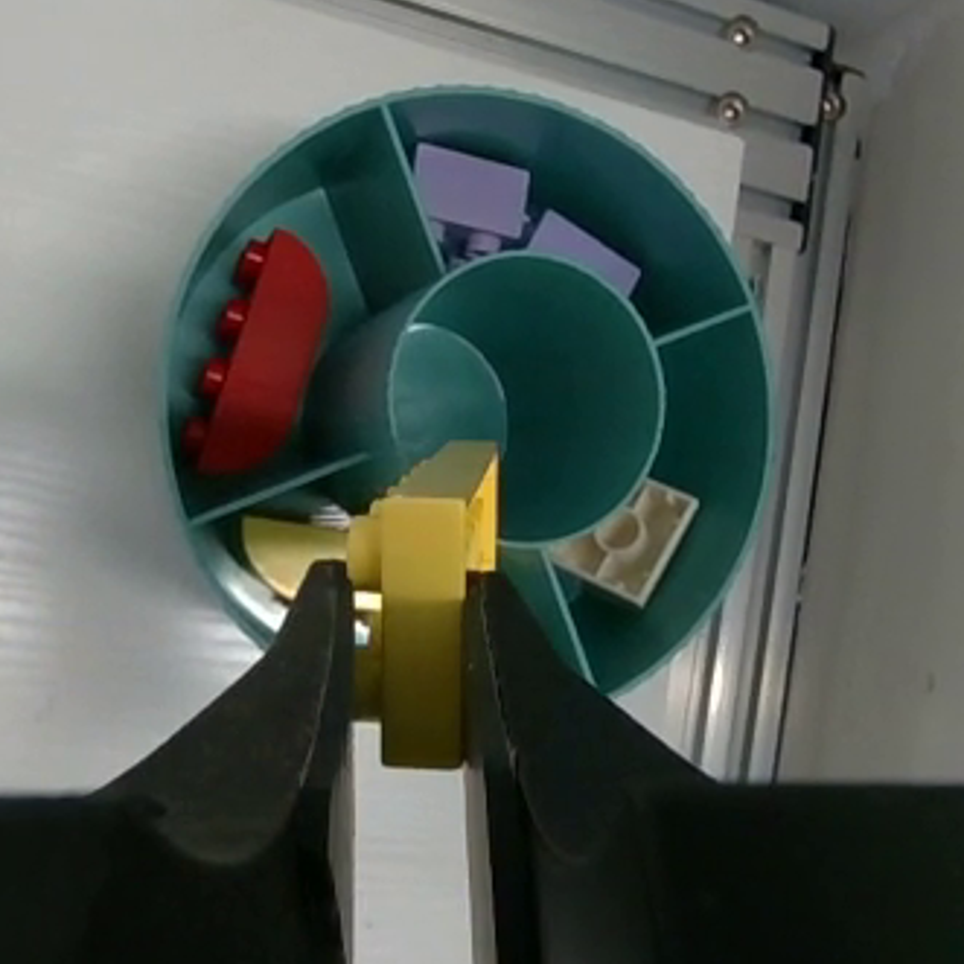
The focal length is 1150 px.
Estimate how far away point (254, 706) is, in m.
0.10
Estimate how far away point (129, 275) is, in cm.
33.1
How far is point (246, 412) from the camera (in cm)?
27.2
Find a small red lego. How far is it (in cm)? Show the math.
Position in the image: (254, 385)
Opposite edges: (224, 474), (297, 240)
Size in pixels = sqrt((297 - 224)^2 + (474 - 240)^2) = 245 px
Real size: about 5.9 cm
Depth = focal length * real size / size in pixels = 1150 * 5.9 / 245 = 27.7 cm
